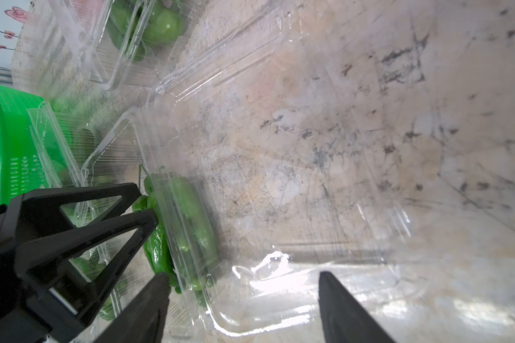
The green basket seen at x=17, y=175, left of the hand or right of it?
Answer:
left
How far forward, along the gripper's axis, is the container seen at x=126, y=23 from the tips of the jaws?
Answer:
16.7cm
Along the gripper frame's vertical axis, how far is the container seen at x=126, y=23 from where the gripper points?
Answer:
up 10.8cm
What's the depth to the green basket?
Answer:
32.4cm
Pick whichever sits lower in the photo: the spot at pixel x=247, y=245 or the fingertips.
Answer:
the fingertips
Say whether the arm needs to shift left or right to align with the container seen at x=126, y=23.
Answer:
left
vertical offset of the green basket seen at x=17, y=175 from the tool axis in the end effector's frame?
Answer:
down 7.0cm
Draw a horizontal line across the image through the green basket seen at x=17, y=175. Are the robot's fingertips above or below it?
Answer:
below
